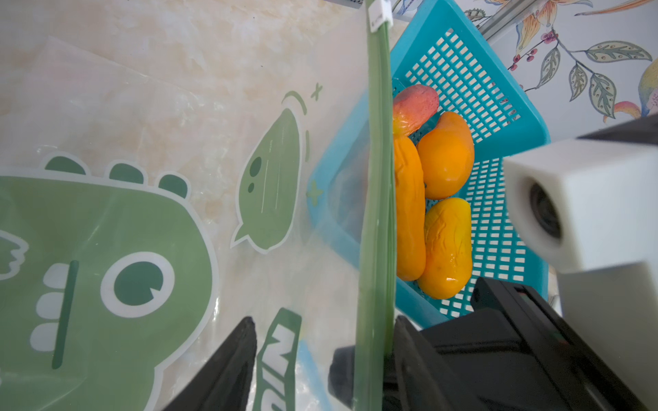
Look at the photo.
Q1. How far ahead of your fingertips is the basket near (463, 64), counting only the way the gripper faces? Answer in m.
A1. Roughly 0.313 m ahead of the tips.

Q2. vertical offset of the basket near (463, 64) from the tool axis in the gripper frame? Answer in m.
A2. Move 0.102 m up.

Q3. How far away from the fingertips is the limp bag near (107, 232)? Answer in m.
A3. It's 0.182 m.

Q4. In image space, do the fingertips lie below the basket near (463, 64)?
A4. Yep.

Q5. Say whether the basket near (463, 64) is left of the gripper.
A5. Nope.

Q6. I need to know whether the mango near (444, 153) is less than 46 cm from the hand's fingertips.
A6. Yep.

